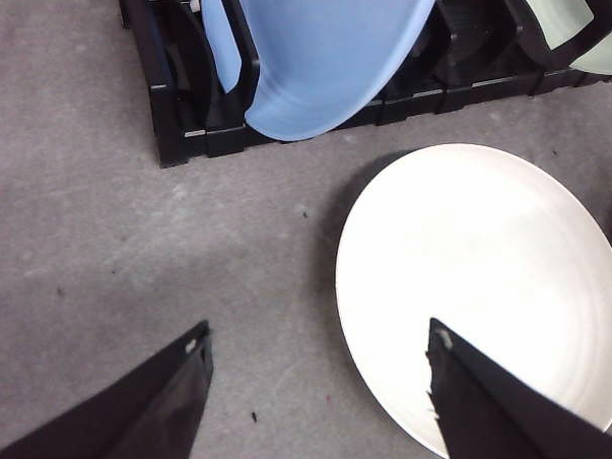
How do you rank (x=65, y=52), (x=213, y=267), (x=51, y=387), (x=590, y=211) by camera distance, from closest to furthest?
(x=51, y=387), (x=213, y=267), (x=65, y=52), (x=590, y=211)

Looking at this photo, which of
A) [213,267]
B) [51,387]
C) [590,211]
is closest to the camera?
[51,387]

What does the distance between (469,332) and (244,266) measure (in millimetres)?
152

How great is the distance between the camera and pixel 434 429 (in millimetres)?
262

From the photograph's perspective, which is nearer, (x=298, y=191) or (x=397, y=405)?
(x=397, y=405)

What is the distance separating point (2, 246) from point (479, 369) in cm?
26.0

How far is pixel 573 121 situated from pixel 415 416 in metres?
0.29

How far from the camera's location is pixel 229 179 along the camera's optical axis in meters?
0.30

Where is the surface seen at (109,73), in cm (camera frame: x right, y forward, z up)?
(-12.9, 30.8, 10.3)

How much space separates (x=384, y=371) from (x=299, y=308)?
0.204ft

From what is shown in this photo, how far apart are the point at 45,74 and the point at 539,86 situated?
365mm

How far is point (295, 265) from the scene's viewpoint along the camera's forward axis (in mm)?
293

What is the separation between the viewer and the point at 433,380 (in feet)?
0.38

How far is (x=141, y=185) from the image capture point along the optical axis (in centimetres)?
28.8

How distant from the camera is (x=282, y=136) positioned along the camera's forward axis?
26.2 centimetres

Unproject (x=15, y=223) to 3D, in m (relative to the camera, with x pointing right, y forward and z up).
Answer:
(-0.162, 0.265, 0.003)

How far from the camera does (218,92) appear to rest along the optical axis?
29.3cm

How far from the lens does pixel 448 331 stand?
0.393 feet

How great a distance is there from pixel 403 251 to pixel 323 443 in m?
0.13

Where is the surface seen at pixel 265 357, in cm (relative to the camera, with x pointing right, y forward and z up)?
(-2.4, 27.1, -7.5)

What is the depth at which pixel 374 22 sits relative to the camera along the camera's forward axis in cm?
21.4

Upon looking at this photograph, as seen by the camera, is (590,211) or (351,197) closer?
(351,197)

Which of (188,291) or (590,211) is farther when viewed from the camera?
(590,211)
